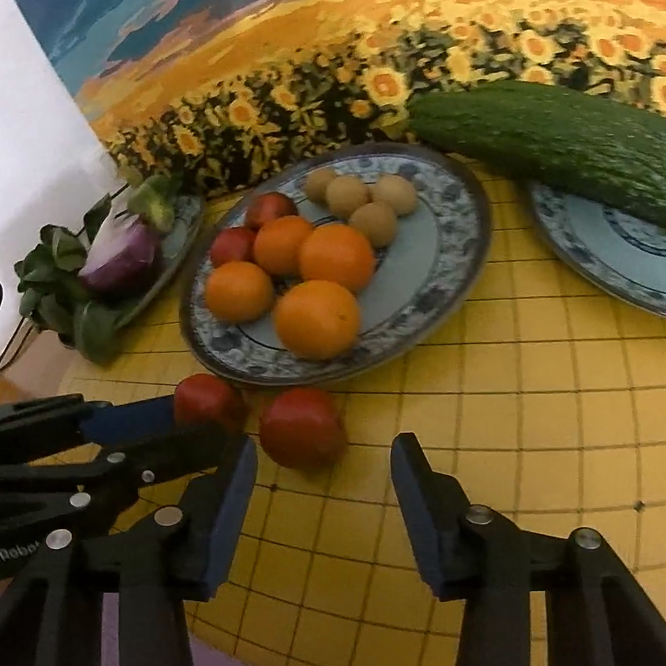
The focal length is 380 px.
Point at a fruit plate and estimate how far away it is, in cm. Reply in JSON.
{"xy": [428, 271], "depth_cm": 16.7}
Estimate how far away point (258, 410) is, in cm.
16.9
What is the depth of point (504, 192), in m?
0.184
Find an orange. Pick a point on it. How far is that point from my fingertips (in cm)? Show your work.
Where the fingertips would meet: pixel (327, 449), depth ≈ 12.9 cm
Orange: pixel (318, 319), depth ≈ 14.2 cm
Ahead = object depth - fingertip depth = 14.2 - 12.9 = 1.3 cm
Right of the fingertips ≈ -0.4 cm
Down from the fingertips ≈ -4.6 cm
Total distance = sqrt(ahead^2 + right^2 + down^2) = sqrt(1.3^2 + (-0.4)^2 + (-4.6)^2) = 4.8 cm
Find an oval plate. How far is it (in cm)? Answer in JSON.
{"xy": [609, 258], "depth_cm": 13.3}
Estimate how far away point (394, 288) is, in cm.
17.1
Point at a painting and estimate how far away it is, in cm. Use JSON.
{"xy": [218, 57], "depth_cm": 20.8}
